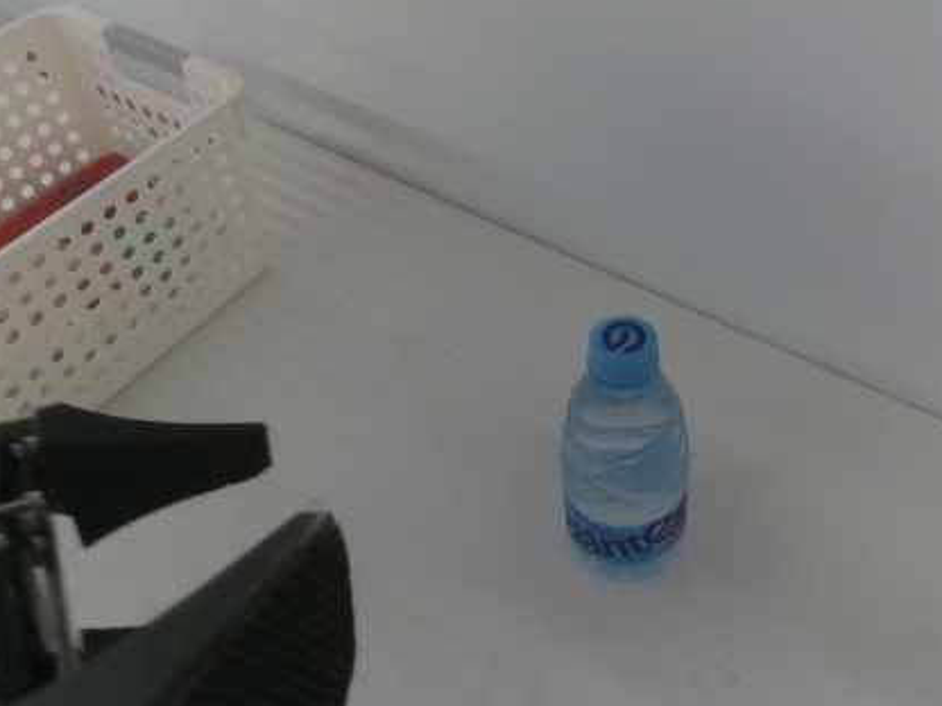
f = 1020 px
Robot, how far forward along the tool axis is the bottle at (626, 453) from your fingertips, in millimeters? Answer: 314 millimetres.
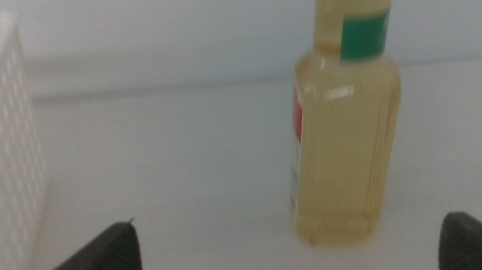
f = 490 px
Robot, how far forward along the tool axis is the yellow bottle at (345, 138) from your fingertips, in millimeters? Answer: 176 millimetres.
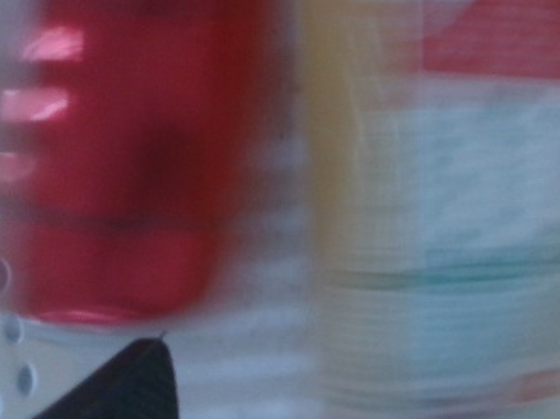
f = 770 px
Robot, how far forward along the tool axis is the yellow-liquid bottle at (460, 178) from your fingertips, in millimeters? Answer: 78 millimetres.
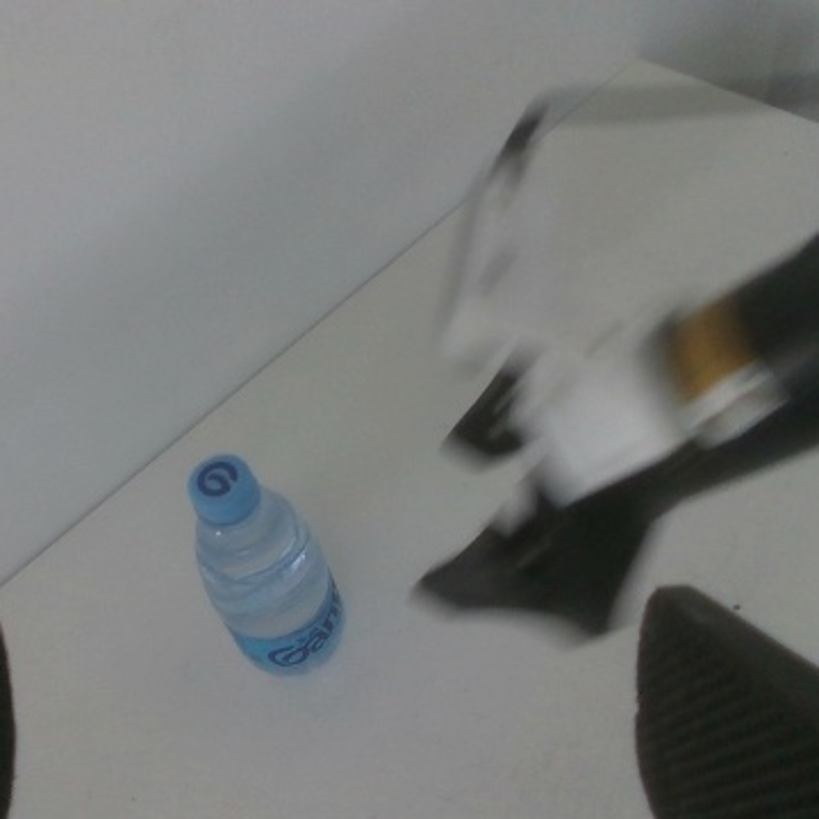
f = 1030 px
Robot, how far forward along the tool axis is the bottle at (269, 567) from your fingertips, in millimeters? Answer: 353 millimetres.
